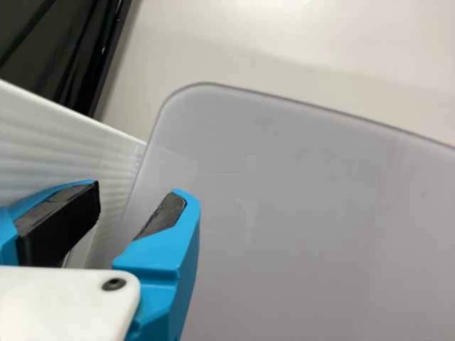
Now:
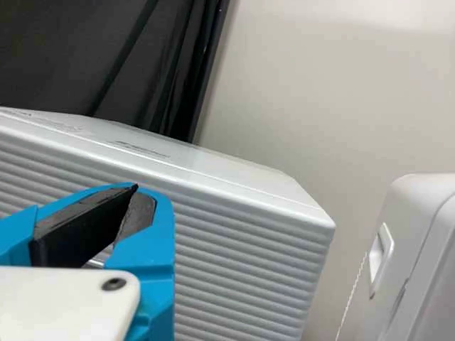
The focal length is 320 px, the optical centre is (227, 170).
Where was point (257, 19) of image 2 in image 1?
[151, 33]
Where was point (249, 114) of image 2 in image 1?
[140, 114]
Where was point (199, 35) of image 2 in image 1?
[97, 40]
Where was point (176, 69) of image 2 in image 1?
[72, 66]
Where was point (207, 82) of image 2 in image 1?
[103, 82]
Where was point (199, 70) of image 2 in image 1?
[96, 71]
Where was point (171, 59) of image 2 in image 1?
[67, 56]
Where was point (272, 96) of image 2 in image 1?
[162, 100]
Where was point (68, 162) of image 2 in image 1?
out of view
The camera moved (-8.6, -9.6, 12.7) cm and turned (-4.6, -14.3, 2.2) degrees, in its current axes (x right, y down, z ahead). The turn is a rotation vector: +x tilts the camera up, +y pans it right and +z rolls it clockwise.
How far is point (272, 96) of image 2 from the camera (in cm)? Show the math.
Same point in image 1: (162, 100)
Lens distortion: small
With the camera's turn undone = (162, 100) rotated by (4.6, 14.3, -2.2) degrees = (239, 75)
Shift in x = 239 - 272 = -33 px
Pixels from centre = 239 - 227 = 12 px
Depth = (focal length * move right - pixels from centre * move ahead) / shift = (320 * (-8.6) - 12 * 12.7) / (-33) = (-2752 - 152.4) / (-33) = -2904.4 / (-33) = 88.0 cm
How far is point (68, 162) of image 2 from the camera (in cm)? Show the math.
Same point in image 1: out of view, so can't triangulate
Depth by eye: about 25.8 cm
